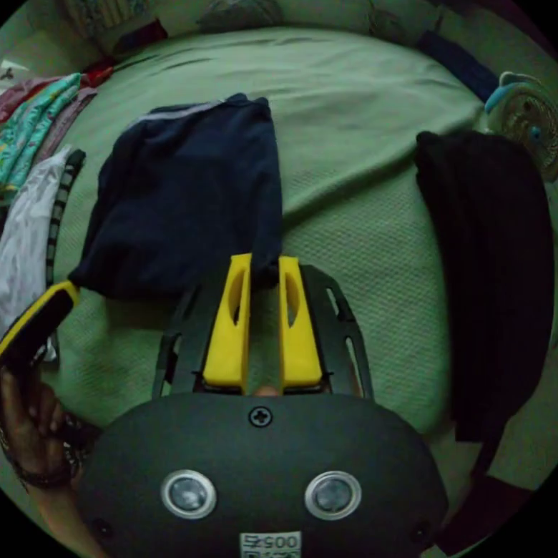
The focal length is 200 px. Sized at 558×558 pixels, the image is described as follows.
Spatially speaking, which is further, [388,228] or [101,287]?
[388,228]

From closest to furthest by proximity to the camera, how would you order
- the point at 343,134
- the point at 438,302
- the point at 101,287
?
the point at 101,287 < the point at 438,302 < the point at 343,134

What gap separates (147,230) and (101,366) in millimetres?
181

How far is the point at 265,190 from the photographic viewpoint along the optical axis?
19.5cm

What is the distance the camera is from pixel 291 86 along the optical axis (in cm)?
27.2

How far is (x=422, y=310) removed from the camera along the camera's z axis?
19.6 cm

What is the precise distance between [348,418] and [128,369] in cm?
24.4

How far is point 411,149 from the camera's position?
21.6 centimetres

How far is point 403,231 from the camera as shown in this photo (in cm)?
21.1

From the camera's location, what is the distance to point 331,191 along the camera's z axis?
21.0cm

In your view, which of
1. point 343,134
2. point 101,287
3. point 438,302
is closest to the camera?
point 101,287

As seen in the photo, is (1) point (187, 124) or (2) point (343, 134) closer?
(1) point (187, 124)

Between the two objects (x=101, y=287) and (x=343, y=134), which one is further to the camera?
(x=343, y=134)

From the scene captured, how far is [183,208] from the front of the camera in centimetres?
19.5

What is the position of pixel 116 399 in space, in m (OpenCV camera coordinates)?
(-0.198, 0.155, 0.171)

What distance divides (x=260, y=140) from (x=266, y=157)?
0.033 m

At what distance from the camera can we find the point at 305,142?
242 mm

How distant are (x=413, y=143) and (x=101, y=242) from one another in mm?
426

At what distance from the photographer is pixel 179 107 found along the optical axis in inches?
8.10

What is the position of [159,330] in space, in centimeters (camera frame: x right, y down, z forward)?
(-12.6, 5.7, 18.7)

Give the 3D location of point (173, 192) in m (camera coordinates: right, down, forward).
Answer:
(-0.121, -0.099, 0.197)

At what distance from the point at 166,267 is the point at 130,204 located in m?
0.088

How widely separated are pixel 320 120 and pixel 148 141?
25.4cm
